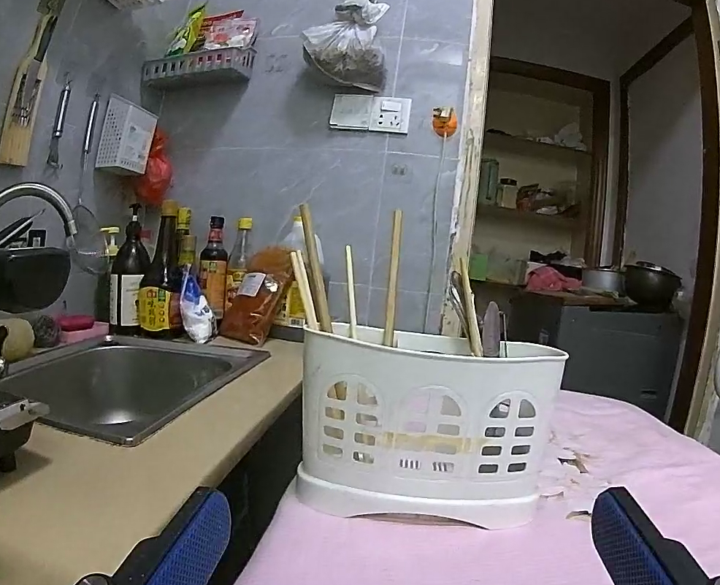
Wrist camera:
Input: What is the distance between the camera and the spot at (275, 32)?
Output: 38.2 inches
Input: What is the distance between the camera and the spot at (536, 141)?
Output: 83.0 inches
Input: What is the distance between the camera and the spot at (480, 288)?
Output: 87.0 inches
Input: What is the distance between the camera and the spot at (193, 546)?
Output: 3.3 inches
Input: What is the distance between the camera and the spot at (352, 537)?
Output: 10.3 inches
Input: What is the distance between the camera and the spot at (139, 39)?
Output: 33.2 inches
